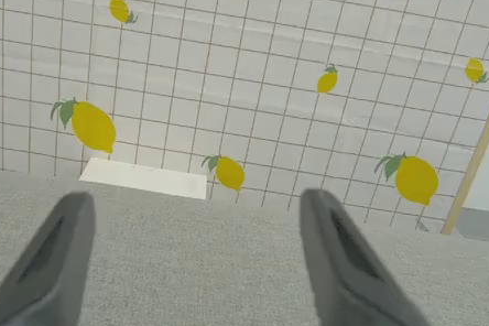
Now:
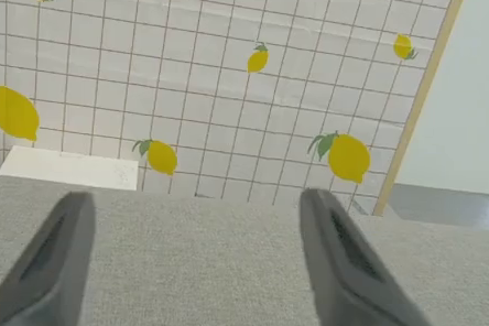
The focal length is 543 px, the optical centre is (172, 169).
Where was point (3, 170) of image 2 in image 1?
[81, 180]
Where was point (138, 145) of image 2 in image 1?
[207, 161]
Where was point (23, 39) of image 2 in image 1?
[106, 58]
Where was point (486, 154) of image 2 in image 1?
out of view
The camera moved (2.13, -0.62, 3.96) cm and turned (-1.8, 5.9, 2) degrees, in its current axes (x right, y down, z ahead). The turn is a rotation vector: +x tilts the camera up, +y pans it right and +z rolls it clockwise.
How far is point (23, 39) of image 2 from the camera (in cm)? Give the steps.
Match in image 1: (106, 58)
Lens distortion: small
With the camera's turn undone = (106, 58) rotated by (1.8, -5.9, -2) degrees = (43, 41)
Disparity in x = 43 - 23 = 20 px
Pixels from centre = 43 - 172 = -129 px
Depth = (focal length · move right - pixels from centre · move ahead) / disparity = (543 · 2.13 - (-129) · 3.96) / 20 = (1156.59 - (-510.84)) / 20 = 1667.43 / 20 = 83.4 cm
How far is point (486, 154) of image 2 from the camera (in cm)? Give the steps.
Match in image 1: out of view, so can't triangulate
Depth by eye ≈ 118.1 cm
